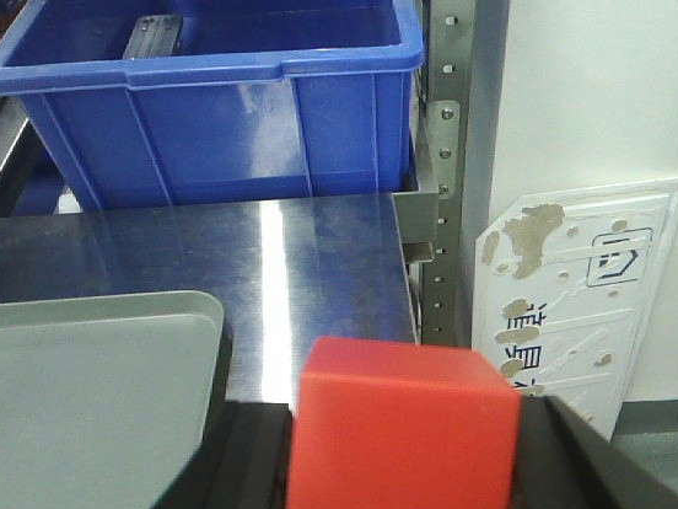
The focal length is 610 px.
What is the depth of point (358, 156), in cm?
56.2
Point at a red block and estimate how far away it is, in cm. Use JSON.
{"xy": [402, 480], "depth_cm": 8.8}
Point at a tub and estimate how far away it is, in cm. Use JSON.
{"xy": [219, 112], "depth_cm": 51.4}
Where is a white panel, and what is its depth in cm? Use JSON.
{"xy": [575, 295], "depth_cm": 98.3}
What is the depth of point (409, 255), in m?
0.67
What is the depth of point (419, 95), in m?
0.71
